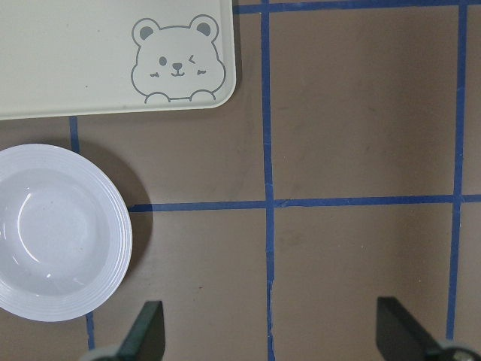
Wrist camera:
The range from the camera to the plate near (65, 229) is 447 mm.
The side of the gripper that the plate near (65, 229) is on is the left.
